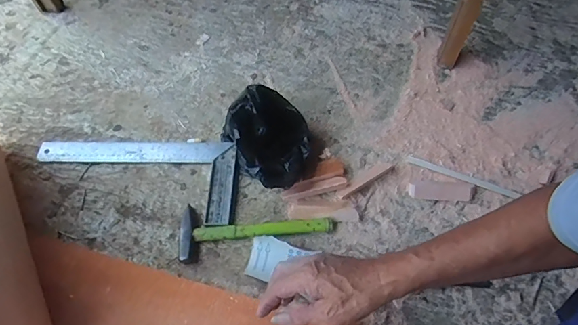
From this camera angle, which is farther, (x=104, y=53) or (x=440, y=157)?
(x=104, y=53)

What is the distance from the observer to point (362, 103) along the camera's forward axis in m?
0.769

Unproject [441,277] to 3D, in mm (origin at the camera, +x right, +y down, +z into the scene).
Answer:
(154, 116, 403)

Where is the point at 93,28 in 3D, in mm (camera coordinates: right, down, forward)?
(-419, -287, 883)

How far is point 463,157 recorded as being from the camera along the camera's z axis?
706mm

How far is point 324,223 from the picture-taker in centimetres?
64.3

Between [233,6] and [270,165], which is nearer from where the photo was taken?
[270,165]

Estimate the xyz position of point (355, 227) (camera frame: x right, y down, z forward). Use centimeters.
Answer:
(10.8, 10.6, 65.3)

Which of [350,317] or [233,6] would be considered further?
[233,6]

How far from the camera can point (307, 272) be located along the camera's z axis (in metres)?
0.428

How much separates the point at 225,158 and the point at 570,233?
520 mm

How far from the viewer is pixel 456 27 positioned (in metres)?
0.713

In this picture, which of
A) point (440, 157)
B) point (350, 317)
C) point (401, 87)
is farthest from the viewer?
point (401, 87)

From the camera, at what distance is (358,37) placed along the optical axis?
2.796 ft

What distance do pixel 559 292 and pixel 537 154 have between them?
0.239 m

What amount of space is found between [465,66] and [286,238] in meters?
0.500

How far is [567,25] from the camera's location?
2.831ft

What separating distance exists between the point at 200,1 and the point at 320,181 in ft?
1.737

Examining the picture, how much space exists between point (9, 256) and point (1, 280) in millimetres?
51

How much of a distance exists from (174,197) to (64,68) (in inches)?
15.11

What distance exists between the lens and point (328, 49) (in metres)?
0.836

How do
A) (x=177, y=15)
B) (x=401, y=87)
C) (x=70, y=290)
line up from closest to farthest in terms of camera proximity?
(x=70, y=290)
(x=401, y=87)
(x=177, y=15)

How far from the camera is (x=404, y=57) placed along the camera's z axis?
824 mm
